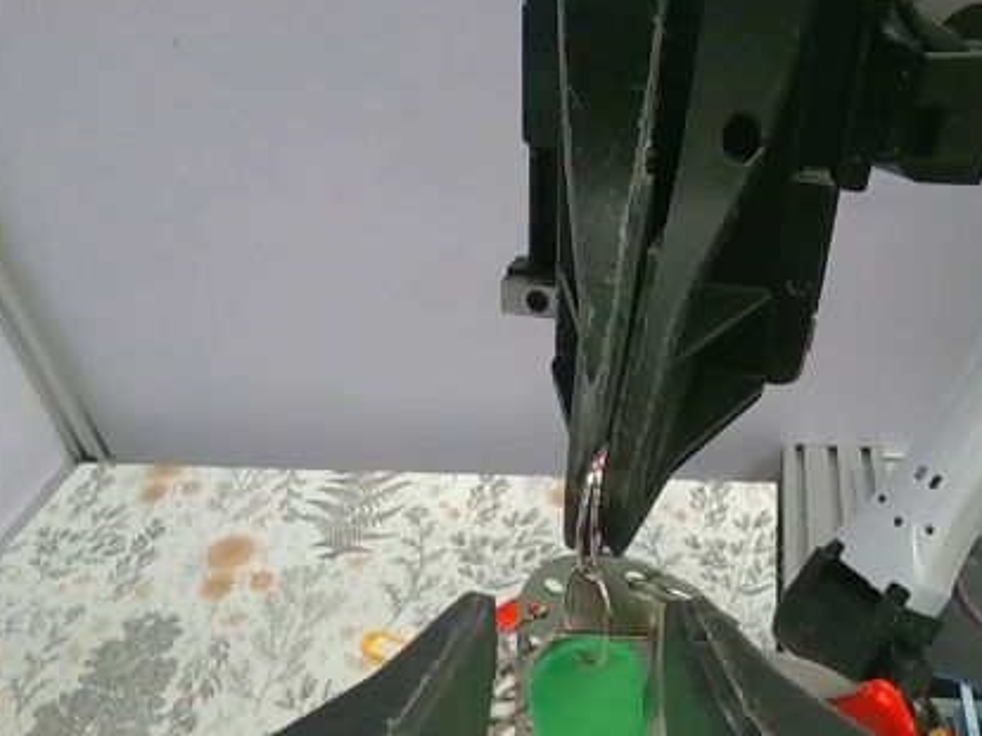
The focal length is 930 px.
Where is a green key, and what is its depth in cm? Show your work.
Position in the image: (582, 696)
Opposite edges: (532, 720), (643, 720)
Apparent span = 643 - 532 = 111 px
Actual span ~ 2.0 cm
Distance from the camera = focal length * actual span / apparent span = 930 * 2.0 / 111 = 16.8 cm
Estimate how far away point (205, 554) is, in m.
0.822
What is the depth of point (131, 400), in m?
0.951
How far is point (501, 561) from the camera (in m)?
0.785
